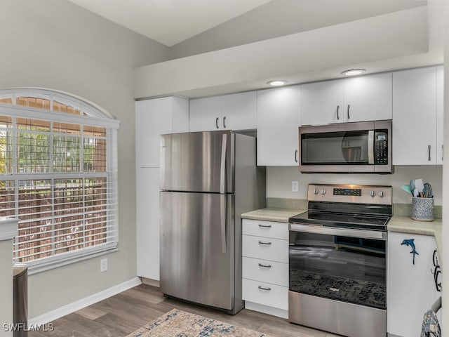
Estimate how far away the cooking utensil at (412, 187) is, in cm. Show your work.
Edge pixels: (412, 179), (413, 195)
Physical span: about 12.5 cm
Span in the image = sqrt((413 - 412)^2 + (195 - 179)^2) = 16 px
Focal length: about 330 px
Depth = focal length * physical span / span in the image = 330 * 12.5 / 16 = 257.8 cm
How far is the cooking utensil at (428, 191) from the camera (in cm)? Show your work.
Edge pixels: (428, 182), (428, 197)
Physical span: about 12.2 cm
Span in the image = 197 - 182 = 15 px
Depth = focal length * physical span / span in the image = 330 * 12.2 / 15 = 268.4 cm
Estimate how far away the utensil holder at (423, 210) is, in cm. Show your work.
Edge pixels: (423, 197), (423, 221)
Physical span: about 18.9 cm
Span in the image = 221 - 197 = 24 px
Depth = focal length * physical span / span in the image = 330 * 18.9 / 24 = 259.9 cm
